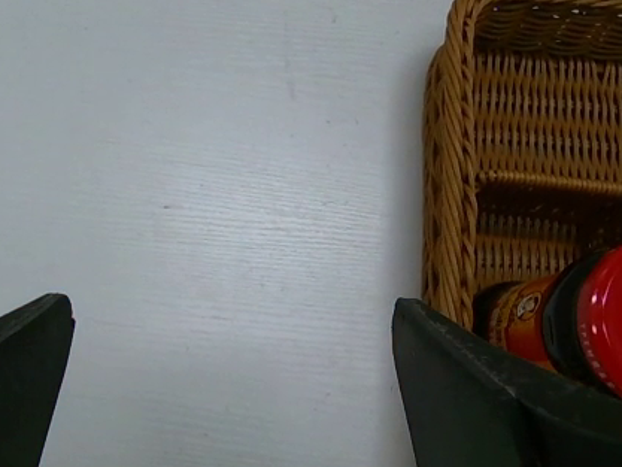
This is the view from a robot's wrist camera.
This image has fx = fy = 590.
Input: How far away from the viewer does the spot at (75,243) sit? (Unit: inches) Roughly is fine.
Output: 13 inches
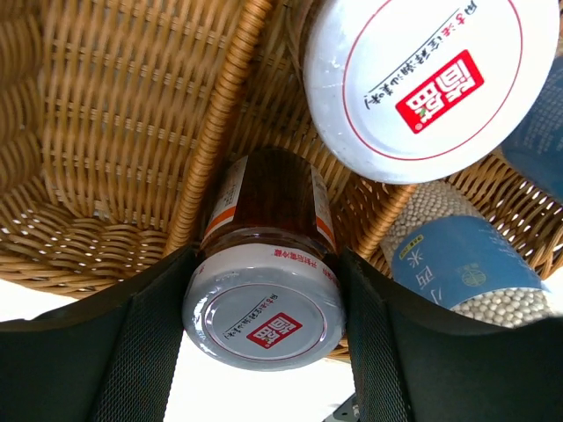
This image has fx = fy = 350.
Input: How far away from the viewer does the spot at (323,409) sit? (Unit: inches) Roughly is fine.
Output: 15 inches
